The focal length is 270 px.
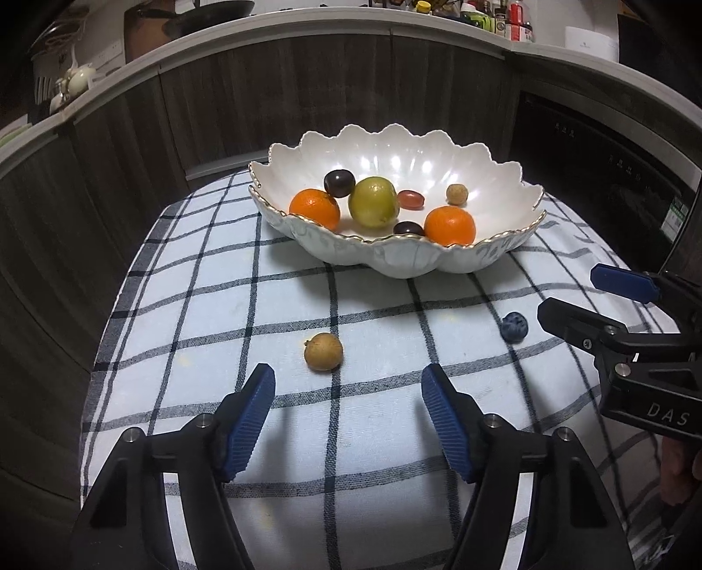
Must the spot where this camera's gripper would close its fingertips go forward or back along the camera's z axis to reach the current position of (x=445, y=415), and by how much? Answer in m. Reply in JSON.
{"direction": "back", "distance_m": 0.050}

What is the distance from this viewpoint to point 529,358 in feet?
0.509

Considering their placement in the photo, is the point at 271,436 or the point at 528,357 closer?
the point at 271,436

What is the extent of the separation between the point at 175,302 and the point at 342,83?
0.641 m

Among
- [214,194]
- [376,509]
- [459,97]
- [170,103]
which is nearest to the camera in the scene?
[376,509]

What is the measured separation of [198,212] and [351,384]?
295mm

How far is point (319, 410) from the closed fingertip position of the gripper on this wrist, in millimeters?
35

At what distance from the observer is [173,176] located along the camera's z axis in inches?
23.51

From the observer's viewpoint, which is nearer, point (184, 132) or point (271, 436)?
point (271, 436)

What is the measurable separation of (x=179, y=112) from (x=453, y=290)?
0.752 m

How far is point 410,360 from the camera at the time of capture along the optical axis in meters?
0.163

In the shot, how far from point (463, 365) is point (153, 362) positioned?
217mm

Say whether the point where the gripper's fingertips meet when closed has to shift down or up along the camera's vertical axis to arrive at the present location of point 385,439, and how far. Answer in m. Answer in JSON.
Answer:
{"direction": "down", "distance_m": 0.041}

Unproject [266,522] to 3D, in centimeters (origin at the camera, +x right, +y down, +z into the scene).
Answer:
(-4.1, 11.3, 9.6)

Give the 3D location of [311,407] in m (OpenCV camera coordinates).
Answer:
(-0.021, 0.062, 0.143)

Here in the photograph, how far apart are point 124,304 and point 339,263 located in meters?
0.208

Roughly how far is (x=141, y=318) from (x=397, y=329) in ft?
0.700

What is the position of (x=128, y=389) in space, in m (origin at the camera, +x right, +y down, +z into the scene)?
(-0.162, 0.067, 0.140)

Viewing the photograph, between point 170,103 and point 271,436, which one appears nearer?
point 271,436

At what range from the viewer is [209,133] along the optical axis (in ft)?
1.774

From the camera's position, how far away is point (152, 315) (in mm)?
186

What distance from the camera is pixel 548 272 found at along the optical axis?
21.0 cm

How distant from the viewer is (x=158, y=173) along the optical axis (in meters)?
0.574

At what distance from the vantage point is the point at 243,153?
0.612 meters

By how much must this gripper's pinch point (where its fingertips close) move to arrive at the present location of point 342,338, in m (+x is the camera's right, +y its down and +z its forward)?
(-0.003, -0.009, 0.046)

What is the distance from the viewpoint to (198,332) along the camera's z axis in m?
0.177

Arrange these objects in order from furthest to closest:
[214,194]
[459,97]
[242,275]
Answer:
1. [459,97]
2. [214,194]
3. [242,275]
